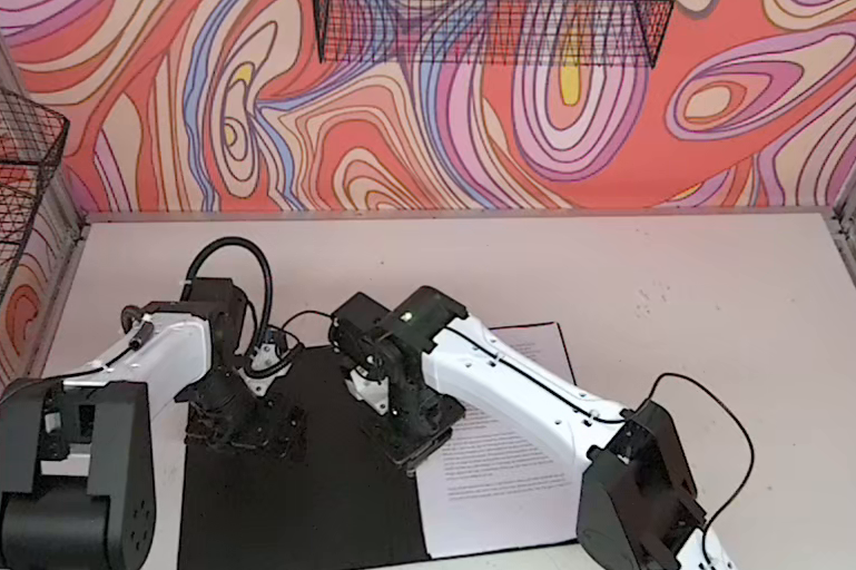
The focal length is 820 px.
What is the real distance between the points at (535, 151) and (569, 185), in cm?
7.8
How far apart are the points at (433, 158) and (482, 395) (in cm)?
58.9
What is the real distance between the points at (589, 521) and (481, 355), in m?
0.162
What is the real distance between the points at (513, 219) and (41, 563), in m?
0.887
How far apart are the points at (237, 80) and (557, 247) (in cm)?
53.6
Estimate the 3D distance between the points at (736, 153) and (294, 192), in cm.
66.4
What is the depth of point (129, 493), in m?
0.525
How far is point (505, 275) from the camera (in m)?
1.273
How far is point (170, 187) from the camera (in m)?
1.239
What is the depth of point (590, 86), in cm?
112.6
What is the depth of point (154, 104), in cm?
112.7
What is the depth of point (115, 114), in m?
1.136
